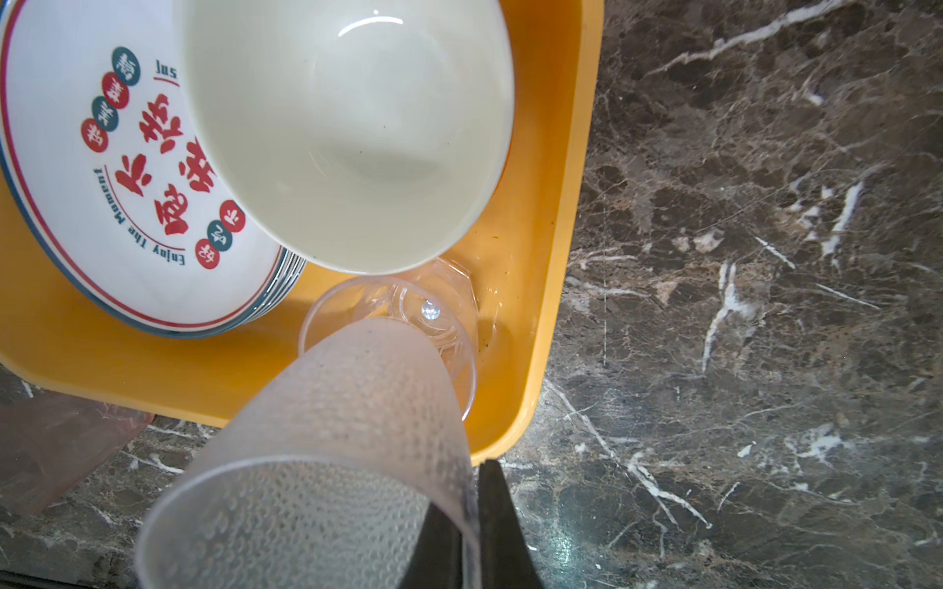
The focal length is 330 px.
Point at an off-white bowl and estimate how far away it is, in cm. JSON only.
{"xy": [346, 128], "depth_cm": 15.7}
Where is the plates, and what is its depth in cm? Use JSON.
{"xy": [102, 178], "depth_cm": 21.4}
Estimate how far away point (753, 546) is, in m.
0.26
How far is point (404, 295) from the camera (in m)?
0.23
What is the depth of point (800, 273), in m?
0.20
